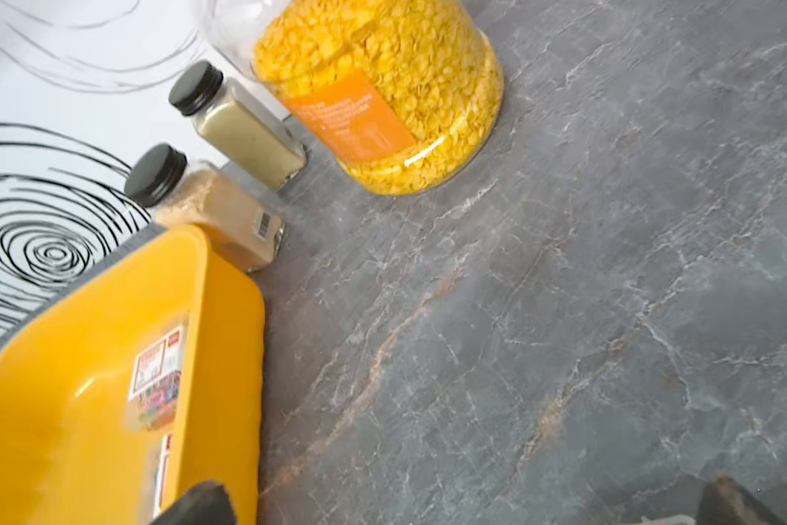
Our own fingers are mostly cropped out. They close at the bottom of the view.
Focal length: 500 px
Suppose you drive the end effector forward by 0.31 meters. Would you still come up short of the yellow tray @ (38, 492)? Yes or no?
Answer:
no
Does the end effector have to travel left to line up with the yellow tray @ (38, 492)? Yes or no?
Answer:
yes
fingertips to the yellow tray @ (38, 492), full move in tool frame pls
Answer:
left 0.323 meters, down 0.249 meters, forward 0.185 meters
